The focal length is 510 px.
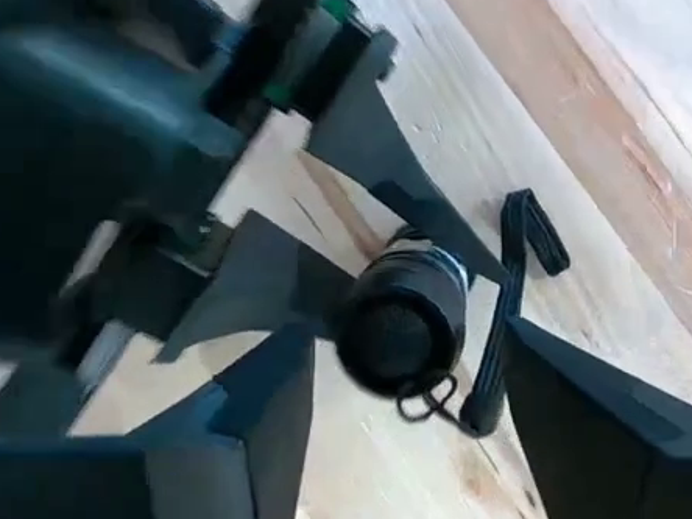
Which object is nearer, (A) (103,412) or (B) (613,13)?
(B) (613,13)

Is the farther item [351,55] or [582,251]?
[582,251]

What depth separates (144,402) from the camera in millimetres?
277

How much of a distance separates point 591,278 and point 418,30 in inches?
5.28

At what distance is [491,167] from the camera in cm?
21.8

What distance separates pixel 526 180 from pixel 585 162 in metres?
0.025

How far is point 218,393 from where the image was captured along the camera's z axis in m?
0.071

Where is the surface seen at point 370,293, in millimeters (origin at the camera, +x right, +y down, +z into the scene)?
(6, 8, 114)

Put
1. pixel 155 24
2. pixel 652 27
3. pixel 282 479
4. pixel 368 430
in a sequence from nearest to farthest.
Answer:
pixel 282 479, pixel 155 24, pixel 652 27, pixel 368 430

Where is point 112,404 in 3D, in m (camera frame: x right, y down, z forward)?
(-0.129, 0.080, 0.283)

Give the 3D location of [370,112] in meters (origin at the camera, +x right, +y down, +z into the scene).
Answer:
(0.007, -0.040, 0.135)

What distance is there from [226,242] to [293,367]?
77 mm

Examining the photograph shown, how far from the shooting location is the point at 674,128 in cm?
19.7

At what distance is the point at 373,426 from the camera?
240 millimetres

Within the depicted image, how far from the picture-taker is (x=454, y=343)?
0.112 m

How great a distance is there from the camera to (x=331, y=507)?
249 millimetres

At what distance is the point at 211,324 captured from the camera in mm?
143

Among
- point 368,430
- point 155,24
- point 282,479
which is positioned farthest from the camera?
point 368,430

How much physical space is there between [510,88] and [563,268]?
8.2cm

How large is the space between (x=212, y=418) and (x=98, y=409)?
26.0cm

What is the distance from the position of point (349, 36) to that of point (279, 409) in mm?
97

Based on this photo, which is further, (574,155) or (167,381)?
(167,381)

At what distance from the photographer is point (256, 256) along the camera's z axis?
0.492ft
